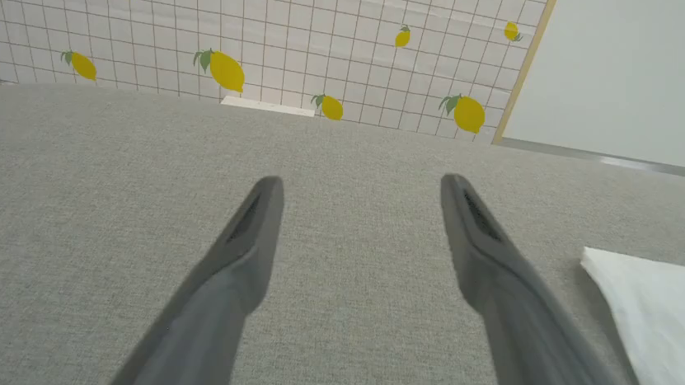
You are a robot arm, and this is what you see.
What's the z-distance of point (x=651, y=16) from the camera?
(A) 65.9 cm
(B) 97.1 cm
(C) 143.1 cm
(B)
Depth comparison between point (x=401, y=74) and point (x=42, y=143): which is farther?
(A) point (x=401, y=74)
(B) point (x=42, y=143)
(A)
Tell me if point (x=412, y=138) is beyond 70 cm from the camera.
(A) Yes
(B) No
(B)
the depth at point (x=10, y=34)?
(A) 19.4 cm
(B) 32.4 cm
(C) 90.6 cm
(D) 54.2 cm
(C)
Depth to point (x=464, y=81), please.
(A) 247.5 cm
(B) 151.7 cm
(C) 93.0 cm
(C)
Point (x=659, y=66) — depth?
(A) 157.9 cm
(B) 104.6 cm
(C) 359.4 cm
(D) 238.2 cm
(B)
